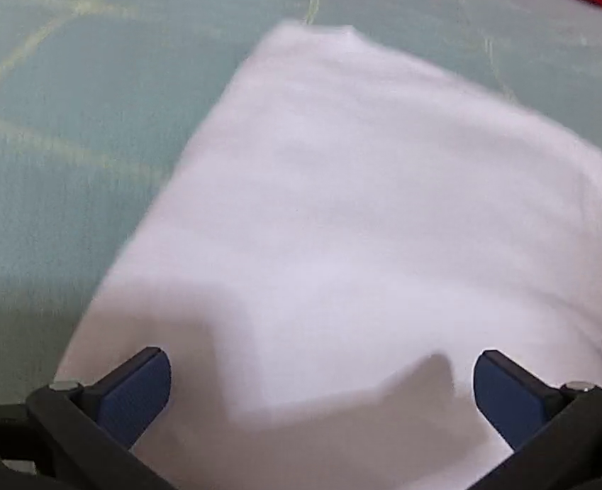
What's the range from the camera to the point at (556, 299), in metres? 0.215
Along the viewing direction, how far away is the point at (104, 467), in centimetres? 7.4
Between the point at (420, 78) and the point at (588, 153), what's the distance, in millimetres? 118
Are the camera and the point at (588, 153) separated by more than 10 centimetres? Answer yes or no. Yes.
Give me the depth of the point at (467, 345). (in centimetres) 19.4
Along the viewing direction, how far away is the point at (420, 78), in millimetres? 315
